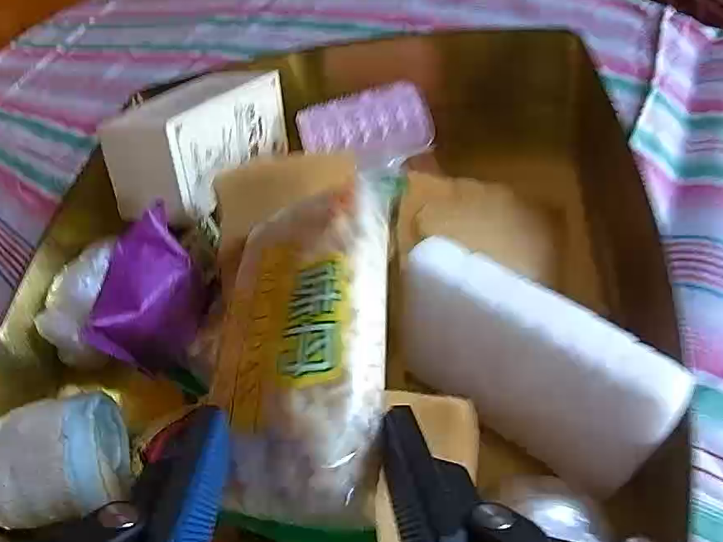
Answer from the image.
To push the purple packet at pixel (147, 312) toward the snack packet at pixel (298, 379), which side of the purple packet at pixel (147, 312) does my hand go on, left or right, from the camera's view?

left

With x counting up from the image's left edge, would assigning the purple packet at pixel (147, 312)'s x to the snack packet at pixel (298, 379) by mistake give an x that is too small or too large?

too small

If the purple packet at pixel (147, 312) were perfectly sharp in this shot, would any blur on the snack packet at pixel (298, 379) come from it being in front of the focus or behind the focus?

in front of the focus

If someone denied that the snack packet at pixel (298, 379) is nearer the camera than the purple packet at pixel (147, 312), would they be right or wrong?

wrong

